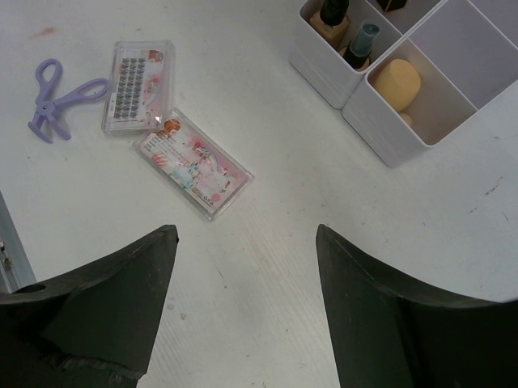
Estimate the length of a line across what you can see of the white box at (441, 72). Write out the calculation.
Physical size: about 9.5 cm
Opposite edges: (408, 33), (476, 112)
Size in pixels = sqrt((476 - 408)^2 + (112 - 33)^2) = 104 px
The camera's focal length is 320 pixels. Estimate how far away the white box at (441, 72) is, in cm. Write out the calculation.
Distance from the camera = focal length * physical size / size in pixels = 320 * 9.5 / 104 = 29.2 cm
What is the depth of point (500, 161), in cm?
37.1
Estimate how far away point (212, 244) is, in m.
0.320
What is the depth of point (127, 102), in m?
0.340
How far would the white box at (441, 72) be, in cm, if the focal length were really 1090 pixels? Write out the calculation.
Distance from the camera = focal length * physical size / size in pixels = 1090 * 9.5 / 104 = 99.6 cm
